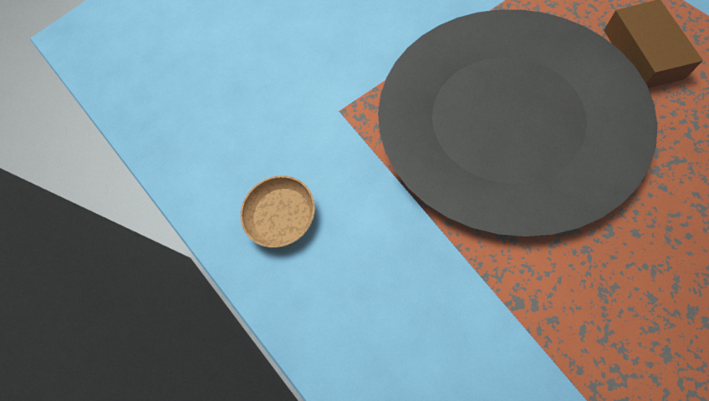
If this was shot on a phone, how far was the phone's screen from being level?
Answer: ~23 degrees
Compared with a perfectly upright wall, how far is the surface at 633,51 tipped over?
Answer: ~0 degrees
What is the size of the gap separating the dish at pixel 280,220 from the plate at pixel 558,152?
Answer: ~0.072 m
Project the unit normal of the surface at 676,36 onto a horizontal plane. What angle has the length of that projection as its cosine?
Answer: ~90 degrees
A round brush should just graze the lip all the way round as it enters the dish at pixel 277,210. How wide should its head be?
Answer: ~0.061 m
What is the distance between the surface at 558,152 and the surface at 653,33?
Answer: ~0.136 m
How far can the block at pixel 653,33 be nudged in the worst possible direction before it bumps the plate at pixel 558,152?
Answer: ~0.004 m
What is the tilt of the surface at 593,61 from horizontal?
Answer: ~10 degrees
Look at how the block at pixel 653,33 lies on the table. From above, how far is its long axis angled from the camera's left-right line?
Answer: ~78 degrees
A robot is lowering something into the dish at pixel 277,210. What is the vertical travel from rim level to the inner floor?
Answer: ~0.012 m
